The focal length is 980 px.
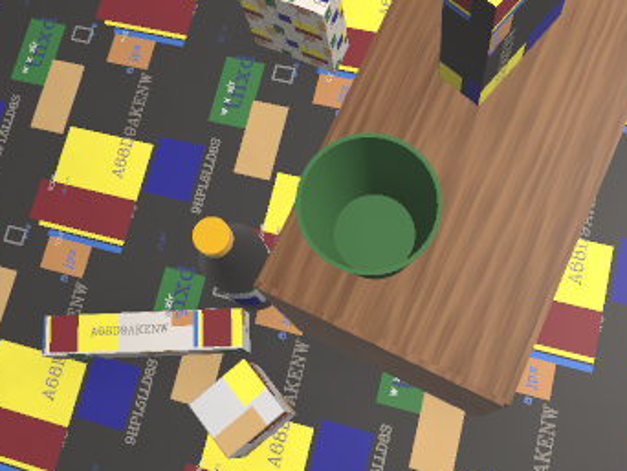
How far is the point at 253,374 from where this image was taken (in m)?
0.883

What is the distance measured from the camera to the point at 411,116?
71.1cm

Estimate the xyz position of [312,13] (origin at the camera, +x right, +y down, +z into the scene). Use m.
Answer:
(-0.001, -0.206, 0.891)

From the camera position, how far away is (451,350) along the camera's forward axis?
67.6 centimetres

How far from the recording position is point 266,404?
0.877 meters

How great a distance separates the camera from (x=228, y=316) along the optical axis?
94.4 centimetres

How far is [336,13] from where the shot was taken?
0.930 meters

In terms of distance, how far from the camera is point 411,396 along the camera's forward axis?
3.155ft

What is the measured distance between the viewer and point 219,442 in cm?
87.5

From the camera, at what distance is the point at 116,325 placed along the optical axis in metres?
0.953
